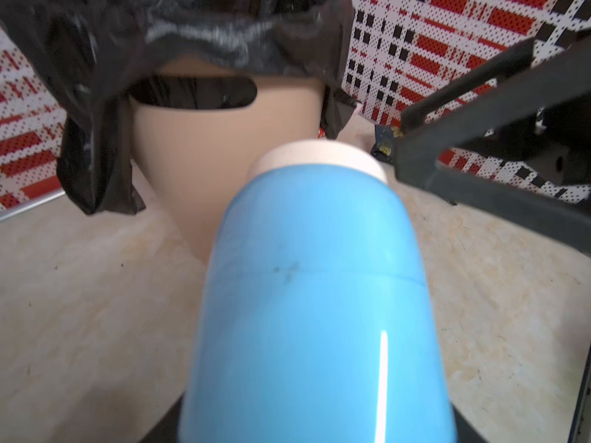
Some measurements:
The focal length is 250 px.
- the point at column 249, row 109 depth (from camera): 17.2 cm
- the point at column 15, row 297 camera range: 34.4 cm
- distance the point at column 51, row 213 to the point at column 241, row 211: 51.8 cm
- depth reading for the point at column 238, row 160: 20.2 cm
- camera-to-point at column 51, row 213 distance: 42.3 cm
